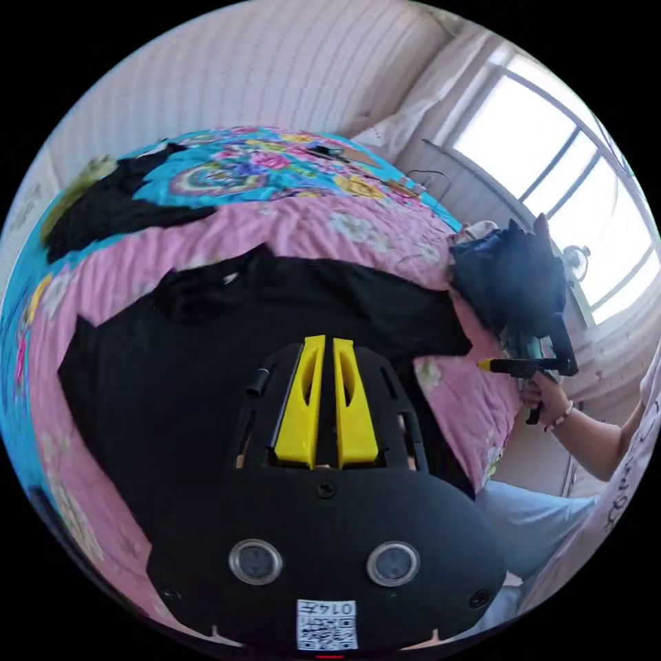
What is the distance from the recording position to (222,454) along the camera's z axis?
0.19m

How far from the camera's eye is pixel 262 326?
0.28 metres

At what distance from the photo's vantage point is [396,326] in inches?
14.47

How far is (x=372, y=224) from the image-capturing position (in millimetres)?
520

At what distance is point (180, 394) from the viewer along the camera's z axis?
0.653 ft

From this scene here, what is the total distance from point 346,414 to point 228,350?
0.23m

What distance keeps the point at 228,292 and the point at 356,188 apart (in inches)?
27.75

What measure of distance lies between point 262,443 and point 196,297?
282 millimetres

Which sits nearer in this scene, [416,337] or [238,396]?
[238,396]

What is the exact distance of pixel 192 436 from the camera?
0.605ft

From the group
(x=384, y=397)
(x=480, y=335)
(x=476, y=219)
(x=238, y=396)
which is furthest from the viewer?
(x=476, y=219)

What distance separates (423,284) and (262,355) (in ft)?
1.43

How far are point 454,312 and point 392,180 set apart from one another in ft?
2.94

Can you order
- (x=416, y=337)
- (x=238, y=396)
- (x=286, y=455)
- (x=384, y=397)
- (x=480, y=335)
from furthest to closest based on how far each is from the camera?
(x=480, y=335) → (x=416, y=337) → (x=238, y=396) → (x=384, y=397) → (x=286, y=455)

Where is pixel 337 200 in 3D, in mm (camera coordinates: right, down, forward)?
(7, -443, 544)

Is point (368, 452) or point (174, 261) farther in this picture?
point (174, 261)

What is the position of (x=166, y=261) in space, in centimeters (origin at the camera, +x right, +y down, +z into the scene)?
(-31.0, -13.5, 26.1)

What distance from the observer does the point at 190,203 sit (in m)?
0.34

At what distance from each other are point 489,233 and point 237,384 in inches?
34.84

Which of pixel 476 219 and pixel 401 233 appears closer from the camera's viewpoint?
pixel 401 233

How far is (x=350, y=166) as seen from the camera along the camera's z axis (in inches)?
30.45

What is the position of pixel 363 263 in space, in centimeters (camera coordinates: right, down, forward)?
(6.6, -16.4, 42.0)

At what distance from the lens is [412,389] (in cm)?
30.9
